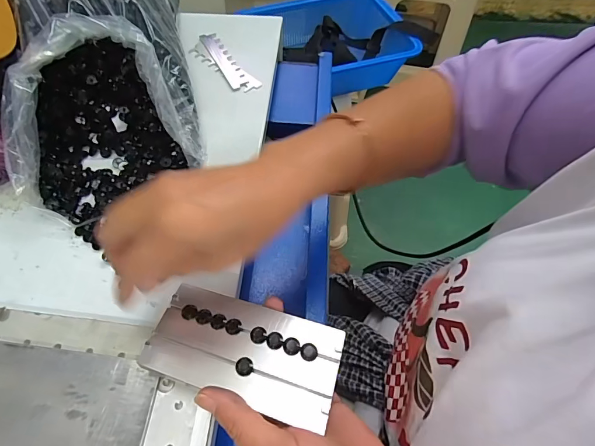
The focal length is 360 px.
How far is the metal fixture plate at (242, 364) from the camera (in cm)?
23.5
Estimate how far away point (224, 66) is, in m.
0.460
